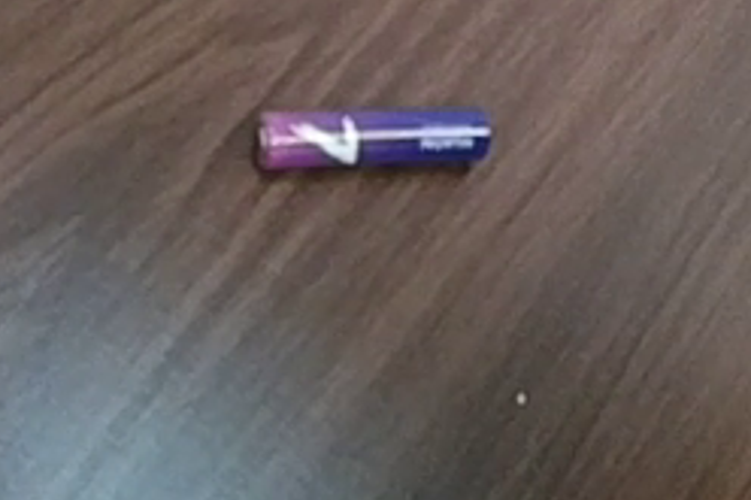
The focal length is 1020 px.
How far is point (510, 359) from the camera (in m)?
0.18
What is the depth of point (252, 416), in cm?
16.8
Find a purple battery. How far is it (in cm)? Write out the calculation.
Pixel: (364, 134)
Endpoints: (258, 139), (489, 139)
Size in pixels = 489 - 258 = 231 px
Physical size ≈ 4.3 cm
Distance from the camera = focal length · physical size / size in pixels = 1020 · 4.3 / 231 = 19.0 cm
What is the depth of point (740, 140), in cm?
21.3
